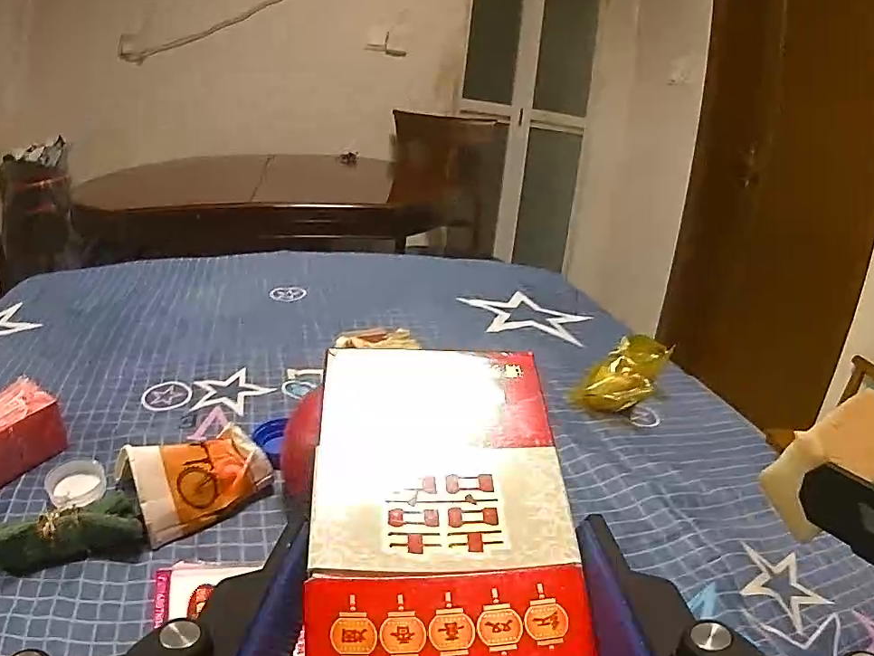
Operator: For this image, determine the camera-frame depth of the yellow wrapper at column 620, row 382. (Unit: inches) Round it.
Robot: approx. 17 in
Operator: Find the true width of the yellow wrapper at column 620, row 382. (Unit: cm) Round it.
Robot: approx. 5 cm
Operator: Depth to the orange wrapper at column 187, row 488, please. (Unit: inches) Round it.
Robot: approx. 11 in
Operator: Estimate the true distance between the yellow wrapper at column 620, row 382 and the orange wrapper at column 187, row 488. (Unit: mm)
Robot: approx. 318 mm
